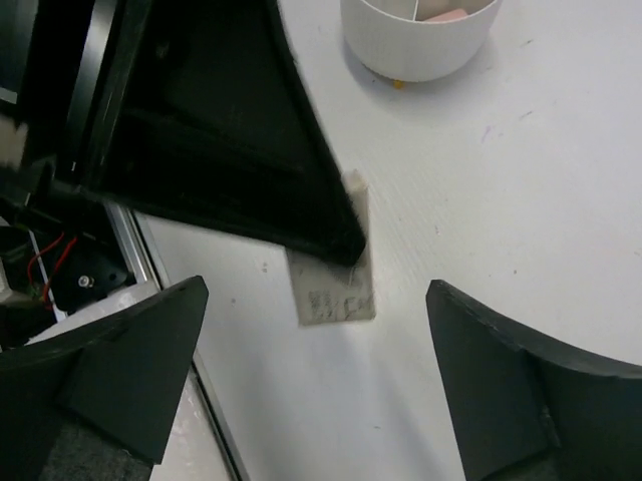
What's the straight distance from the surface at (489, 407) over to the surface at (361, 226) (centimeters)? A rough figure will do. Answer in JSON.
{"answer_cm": 7}

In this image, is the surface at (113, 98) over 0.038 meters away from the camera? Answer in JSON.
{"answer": true}

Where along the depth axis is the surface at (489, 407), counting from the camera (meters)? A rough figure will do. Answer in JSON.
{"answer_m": 0.09}

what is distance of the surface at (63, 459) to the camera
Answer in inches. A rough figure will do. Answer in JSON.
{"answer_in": 3}

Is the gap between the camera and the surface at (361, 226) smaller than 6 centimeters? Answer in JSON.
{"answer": false}

